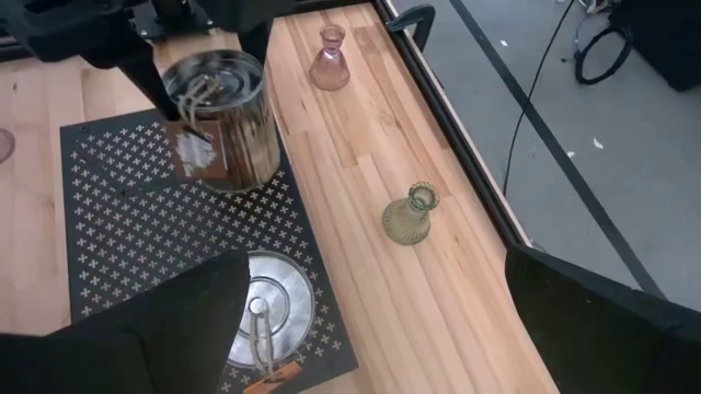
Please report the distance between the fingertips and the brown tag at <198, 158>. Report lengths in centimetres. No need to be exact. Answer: The gap is 20 cm.
